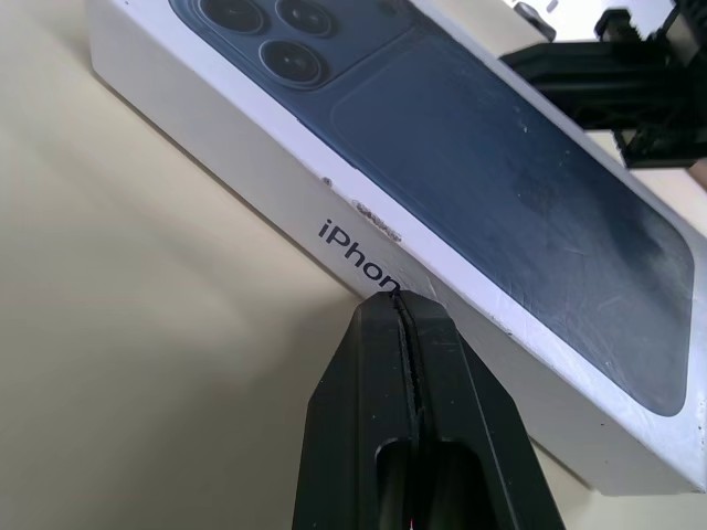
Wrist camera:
pixel <666, 292> distance to camera: 0.118 meters
pixel <249, 293> distance to camera: 0.101 meters
pixel <419, 380> distance to camera: 0.064 meters
pixel <491, 314> distance to camera: 0.089 meters
pixel <307, 256> distance to camera: 0.112 meters
pixel <43, 243> distance to camera: 0.086 meters
pixel <690, 241> depth (from camera): 0.140 meters
